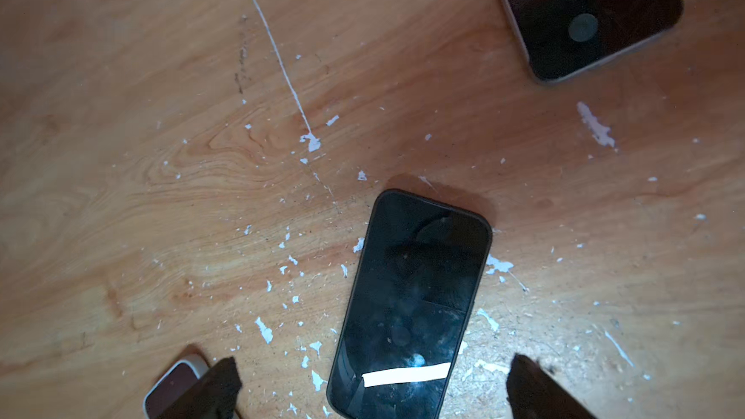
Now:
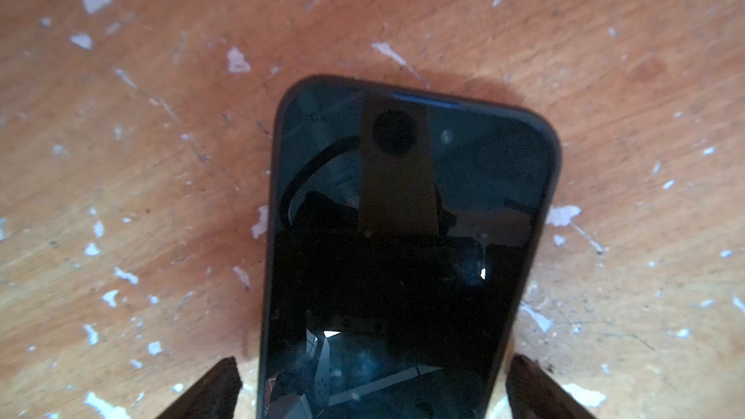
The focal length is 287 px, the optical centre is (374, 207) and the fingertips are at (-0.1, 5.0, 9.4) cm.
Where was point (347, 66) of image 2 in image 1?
[406, 184]
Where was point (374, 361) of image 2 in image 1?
[401, 322]
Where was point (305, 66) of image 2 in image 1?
[389, 181]
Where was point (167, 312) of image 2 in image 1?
[306, 281]
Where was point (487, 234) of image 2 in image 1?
[457, 266]
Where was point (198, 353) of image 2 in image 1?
[314, 306]
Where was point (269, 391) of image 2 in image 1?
[344, 335]
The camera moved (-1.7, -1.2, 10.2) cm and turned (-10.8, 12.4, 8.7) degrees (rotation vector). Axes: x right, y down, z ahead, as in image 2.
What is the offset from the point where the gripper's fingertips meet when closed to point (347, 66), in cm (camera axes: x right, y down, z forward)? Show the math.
In image 1: (406, 184)
Lens distortion: small, but non-square pixels can throw off triangulation
Depth ≈ 8.1 cm
Right of the camera ≈ -0.8 cm
Down from the camera ≈ -3.7 cm
From the fingertips = (right, down, depth) − fingertips = (-0.8, -3.7, 8.1) − (-0.1, 5.0, 9.4) = (-0.7, -8.7, -1.3) cm
Between the fingers? no
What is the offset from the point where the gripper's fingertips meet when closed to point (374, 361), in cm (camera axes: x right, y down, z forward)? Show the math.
In image 1: (401, 322)
Lens distortion: small
With the camera's turn undone = (401, 322) rotated by (10.8, -12.4, -8.7) degrees = (351, 262)
Parallax in y = 262 − 361 = -99 px
Pixels from centre = 262 − 207 = 55 px
Depth = (focal length × move down − pixels from centre × move ahead) ÷ parallax = (287 × (-1.2) − 55 × 10.2) ÷ (-99) = (-344.4 − 561) ÷ (-99) = -905.4 ÷ (-99) = 9.1 cm
Right of the camera ≈ 0.0 cm
Down from the camera ≈ 4.6 cm
From the fingertips = (right, down, depth) − fingertips = (0.0, 4.6, 9.1) − (-0.1, 5.0, 9.4) = (0.1, -0.4, -0.3) cm
Between the fingers? yes
